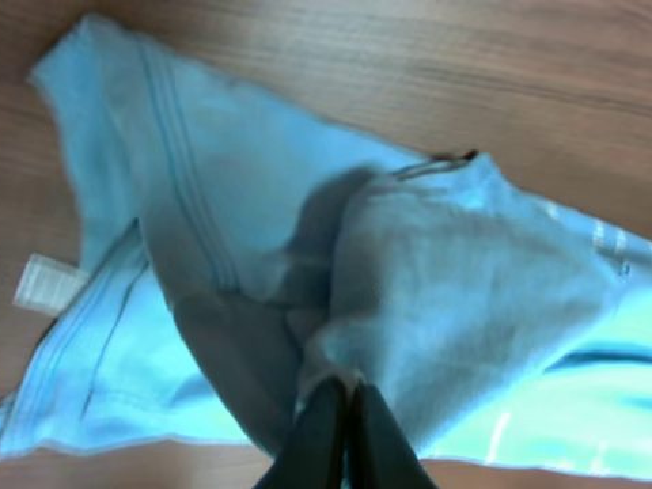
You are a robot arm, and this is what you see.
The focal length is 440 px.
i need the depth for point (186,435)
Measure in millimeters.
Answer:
278
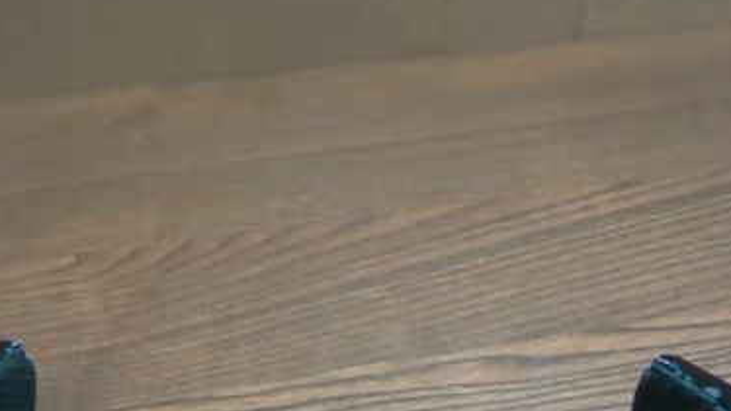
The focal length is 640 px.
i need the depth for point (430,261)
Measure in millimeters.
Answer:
376
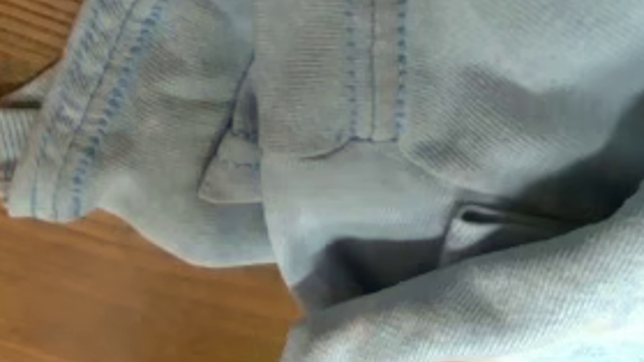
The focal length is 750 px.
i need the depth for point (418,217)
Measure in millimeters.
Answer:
152
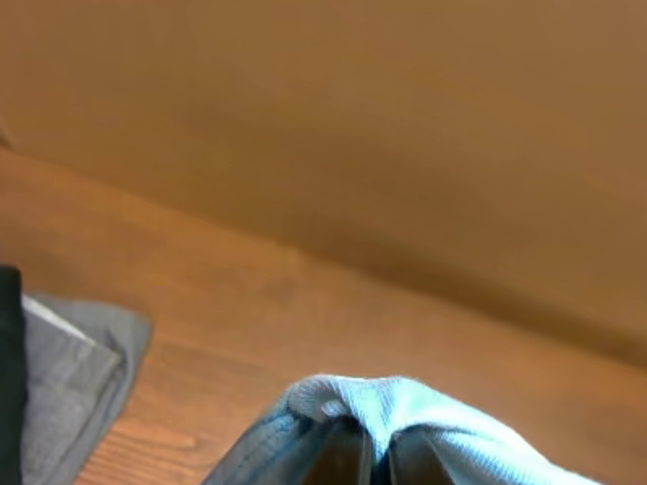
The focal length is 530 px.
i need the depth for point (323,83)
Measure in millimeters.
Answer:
462
